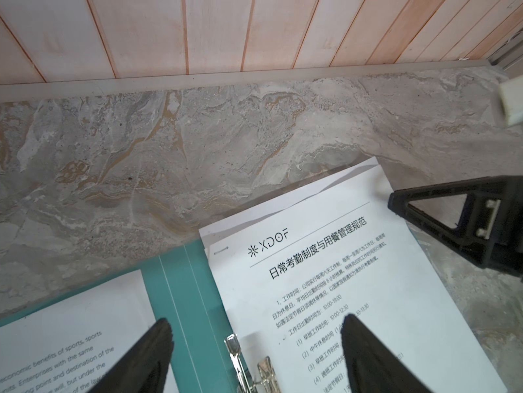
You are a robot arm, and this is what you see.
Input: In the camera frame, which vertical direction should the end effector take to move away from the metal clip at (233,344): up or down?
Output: Up.
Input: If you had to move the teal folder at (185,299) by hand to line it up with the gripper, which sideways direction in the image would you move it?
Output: Right.
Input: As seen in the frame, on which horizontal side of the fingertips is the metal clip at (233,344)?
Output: Left.
